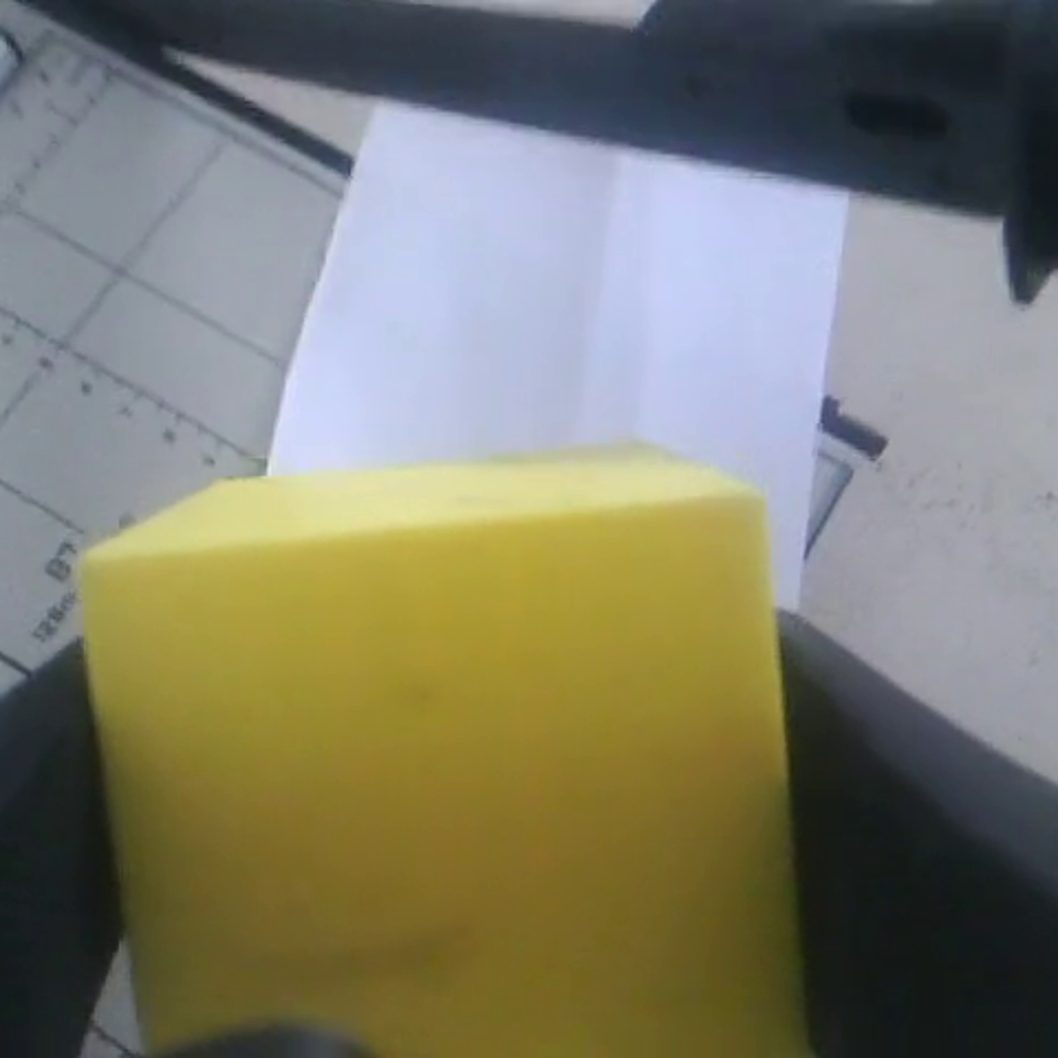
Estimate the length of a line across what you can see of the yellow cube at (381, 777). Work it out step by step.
True size: about 6.3 cm
Endpoints: (110, 798), (784, 746)
Size in the image = sqrt((784 - 110)^2 + (798 - 746)^2) = 676 px
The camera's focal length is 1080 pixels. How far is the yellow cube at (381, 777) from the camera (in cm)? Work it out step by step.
Depth = focal length * true size / size in the image = 1080 * 6.3 / 676 = 10.1 cm
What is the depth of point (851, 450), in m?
0.21
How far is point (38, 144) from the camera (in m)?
0.24
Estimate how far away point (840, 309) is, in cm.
26.0
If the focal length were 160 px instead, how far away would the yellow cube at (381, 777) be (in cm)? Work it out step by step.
Depth = focal length * true size / size in the image = 160 * 6.3 / 676 = 1.5 cm
